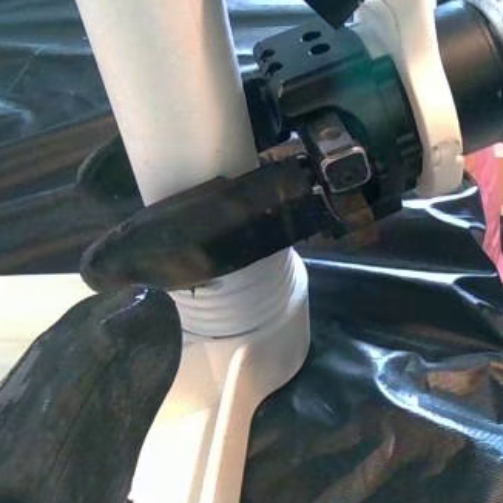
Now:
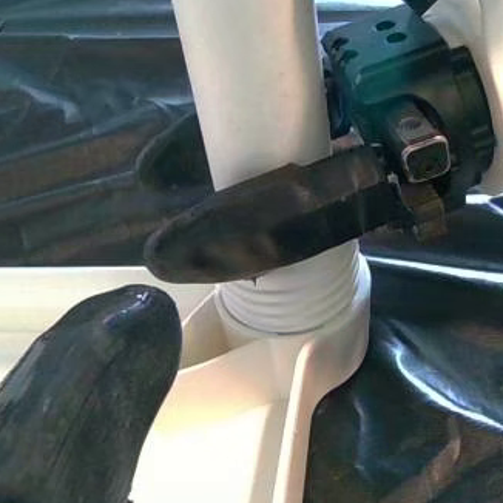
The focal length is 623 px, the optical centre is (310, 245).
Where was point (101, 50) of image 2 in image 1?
[61, 56]
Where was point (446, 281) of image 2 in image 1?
[388, 282]
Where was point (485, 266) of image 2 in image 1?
[428, 266]
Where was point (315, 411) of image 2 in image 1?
[255, 412]
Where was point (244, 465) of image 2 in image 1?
[180, 468]
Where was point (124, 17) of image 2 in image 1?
hidden
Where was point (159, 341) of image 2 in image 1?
on the gripper
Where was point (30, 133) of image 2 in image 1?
out of view
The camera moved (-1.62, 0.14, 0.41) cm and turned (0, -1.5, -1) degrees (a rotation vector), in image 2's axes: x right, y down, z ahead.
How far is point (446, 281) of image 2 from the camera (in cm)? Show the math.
Match in image 1: (388, 282)
Lens distortion: small
Without the rotation = (388, 282) rotated by (0, 1.5, 1) degrees = (404, 284)
Disparity in x = 404 - 446 = -42 px
Pixels from centre = 404 - 310 = 94 px
Depth = (focal length * move right - pixels from centre * move ahead) / disparity = (623 * (-1.62) - 94 * 0.41) / (-42) = (-1009.26 - 38.54) / (-42) = -1047.8 / (-42) = 24.9 cm
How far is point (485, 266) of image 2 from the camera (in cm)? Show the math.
Match in image 1: (428, 266)
Lens distortion: small
Without the rotation = (428, 266) rotated by (0, 1.5, 1) degrees = (445, 268)
Disparity in x = 445 - 485 = -40 px
Pixels from centre = 445 - 310 = 135 px
Depth = (focal length * move right - pixels from centre * move ahead) / disparity = (623 * (-1.62) - 135 * 0.41) / (-40) = (-1009.26 - 55.35) / (-40) = -1064.61 / (-40) = 26.6 cm
